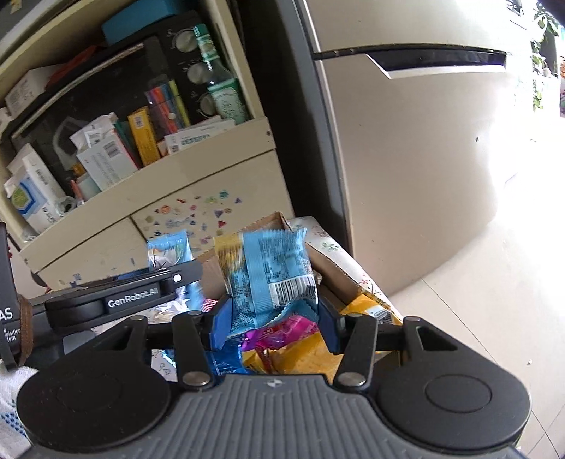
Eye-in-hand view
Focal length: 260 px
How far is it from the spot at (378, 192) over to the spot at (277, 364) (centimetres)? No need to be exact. 32
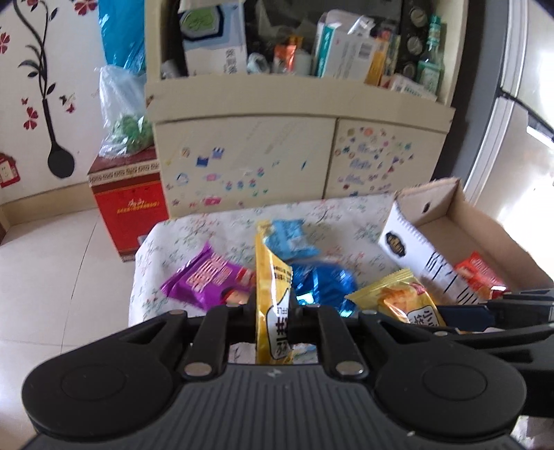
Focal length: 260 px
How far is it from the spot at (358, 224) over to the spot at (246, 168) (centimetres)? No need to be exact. 20
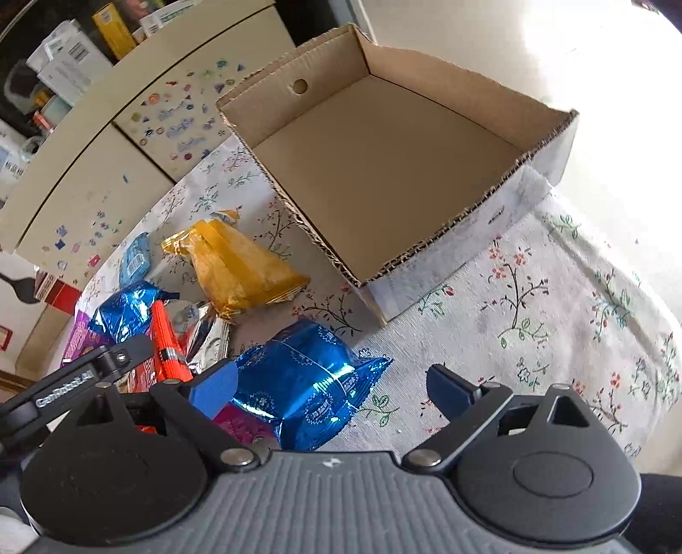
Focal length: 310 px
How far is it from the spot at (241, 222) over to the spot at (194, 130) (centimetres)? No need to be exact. 20
